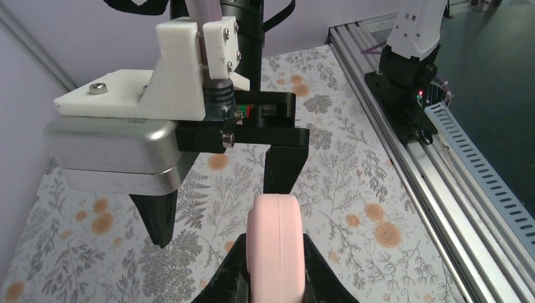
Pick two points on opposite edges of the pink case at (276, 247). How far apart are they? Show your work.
Actual size ≈ 1.4 cm
Opposite edges: (247, 249), (303, 247)
Size in pixels = √((303 − 247)² + (249 − 247)²) = 56 px
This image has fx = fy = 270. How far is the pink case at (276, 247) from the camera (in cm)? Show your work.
Distance from the camera = focal length × actual size / size in pixels = 270 × 1.4 / 56 = 6.8 cm
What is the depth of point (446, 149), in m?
0.492
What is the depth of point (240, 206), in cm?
48.5
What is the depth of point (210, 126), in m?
0.089
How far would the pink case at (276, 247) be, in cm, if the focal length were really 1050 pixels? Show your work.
Distance from the camera = focal length × actual size / size in pixels = 1050 × 1.4 / 56 = 26.2 cm
